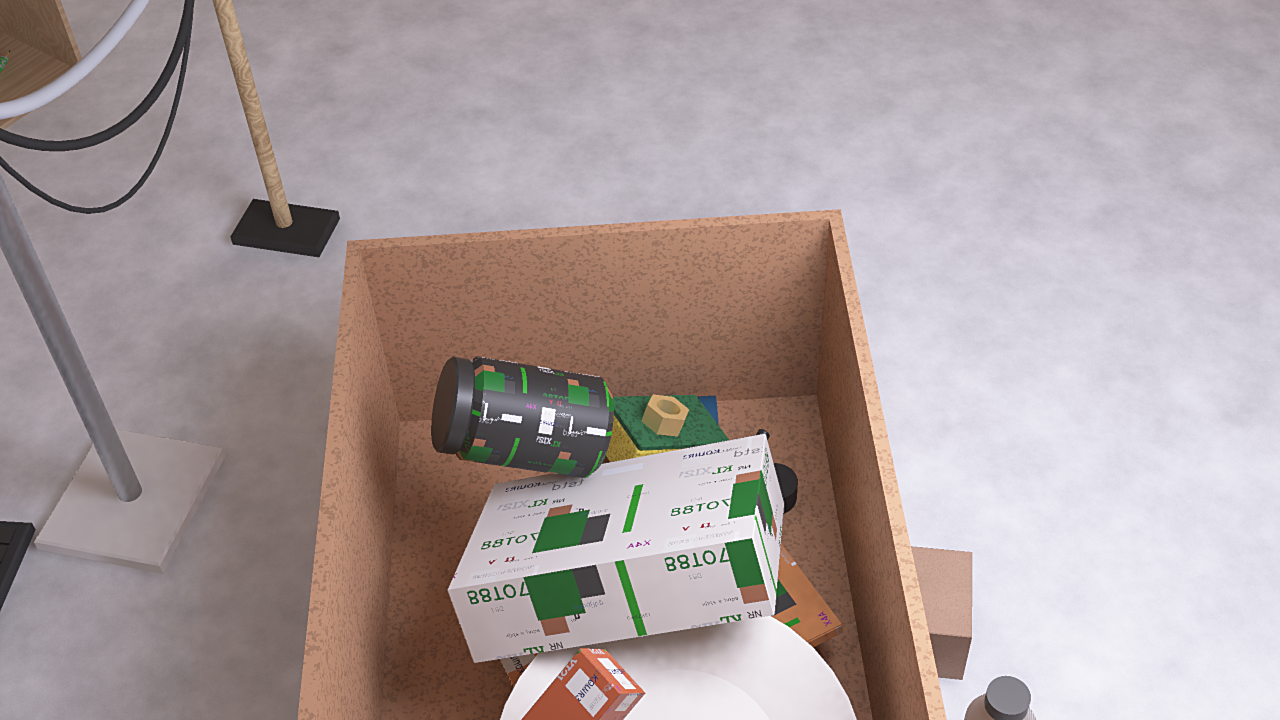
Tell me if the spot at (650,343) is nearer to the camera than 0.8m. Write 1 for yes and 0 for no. 0
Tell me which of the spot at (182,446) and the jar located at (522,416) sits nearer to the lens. The jar located at (522,416).
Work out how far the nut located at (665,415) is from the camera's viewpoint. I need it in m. Around 1.25m.
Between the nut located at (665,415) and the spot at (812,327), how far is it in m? Around 0.18m.
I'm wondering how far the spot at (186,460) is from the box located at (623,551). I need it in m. Around 0.50m.
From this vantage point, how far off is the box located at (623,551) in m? Around 1.07m.
